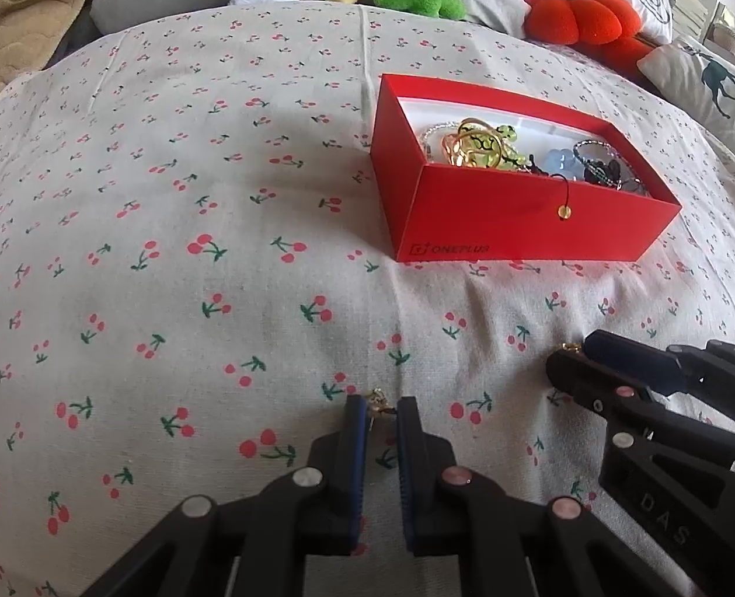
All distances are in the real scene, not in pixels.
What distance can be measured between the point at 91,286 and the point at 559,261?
239mm

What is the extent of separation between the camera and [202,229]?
15.1 centimetres

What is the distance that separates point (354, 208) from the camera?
17.9 cm

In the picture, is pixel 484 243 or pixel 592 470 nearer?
pixel 592 470

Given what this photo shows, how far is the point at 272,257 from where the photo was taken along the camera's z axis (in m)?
0.147

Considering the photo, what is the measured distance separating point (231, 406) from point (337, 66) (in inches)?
12.37

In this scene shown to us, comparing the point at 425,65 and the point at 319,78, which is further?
the point at 425,65

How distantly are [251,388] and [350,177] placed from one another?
5.06 inches

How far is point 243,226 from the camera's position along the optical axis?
6.10 inches

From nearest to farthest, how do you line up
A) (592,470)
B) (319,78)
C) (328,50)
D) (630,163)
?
1. (592,470)
2. (630,163)
3. (319,78)
4. (328,50)

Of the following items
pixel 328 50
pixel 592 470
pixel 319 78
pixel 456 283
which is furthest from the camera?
pixel 328 50

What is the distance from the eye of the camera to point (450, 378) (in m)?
0.132

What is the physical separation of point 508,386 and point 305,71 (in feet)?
1.022

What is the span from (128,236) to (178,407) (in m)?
0.092

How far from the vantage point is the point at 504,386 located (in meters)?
0.133

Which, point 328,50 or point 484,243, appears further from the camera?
point 328,50

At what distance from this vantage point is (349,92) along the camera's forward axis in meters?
0.254

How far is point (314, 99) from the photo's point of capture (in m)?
0.241

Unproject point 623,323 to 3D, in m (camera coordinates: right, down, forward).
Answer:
(0.138, 0.011, 0.158)

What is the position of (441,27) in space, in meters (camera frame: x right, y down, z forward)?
(0.085, -0.327, 0.335)

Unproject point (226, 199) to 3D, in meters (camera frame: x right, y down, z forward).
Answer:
(-0.070, -0.050, 0.164)

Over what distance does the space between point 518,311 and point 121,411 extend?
17.0 cm

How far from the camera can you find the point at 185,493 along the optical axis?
9.3cm
